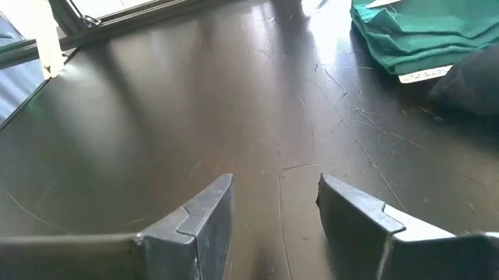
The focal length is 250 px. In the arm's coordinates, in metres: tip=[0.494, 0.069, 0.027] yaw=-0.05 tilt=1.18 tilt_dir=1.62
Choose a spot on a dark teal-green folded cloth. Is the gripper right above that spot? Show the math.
Dark teal-green folded cloth: pixel (412, 35)
Where the gripper would land: (290, 219)
Offset right in the image ≈ 0.104 m
Offset up in the image ≈ 0.118 m
Image right, in the arm's axes = (cos(yaw), sin(yaw)) = (cos(-0.05), sin(-0.05)) = (0.999, -0.050)
Image up, in the arm's axes = (-sin(yaw), cos(yaw)) = (0.050, 0.999)
Move = offset right * image right + offset up * image up = 0.104 * (0.999, -0.050) + 0.118 * (0.050, 0.999) = (0.110, 0.113) m
New position = tip + move = (0.494, 0.069) + (0.110, 0.113) = (0.604, 0.182) m
Distance to move = sqrt(0.110^2 + 0.113^2) = 0.158 m
Lined up (within 0.02 m)? 0.158 >= 0.02, so no
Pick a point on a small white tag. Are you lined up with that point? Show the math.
Small white tag: pixel (425, 74)
Where the gripper would land: (290, 219)
Offset right in the image ≈ 0.098 m
Offset up in the image ≈ 0.083 m
Image right, in the arm's axes = (cos(yaw), sin(yaw)) = (cos(-0.05), sin(-0.05)) = (0.999, -0.050)
Image up, in the arm's axes = (-sin(yaw), cos(yaw)) = (0.050, 0.999)
Move = offset right * image right + offset up * image up = 0.098 * (0.999, -0.050) + 0.083 * (0.050, 0.999) = (0.102, 0.078) m
New position = tip + move = (0.494, 0.069) + (0.102, 0.078) = (0.596, 0.147) m
Distance to move = sqrt(0.102^2 + 0.078^2) = 0.128 m
Lined up (within 0.02 m)? 0.128 >= 0.02, so no
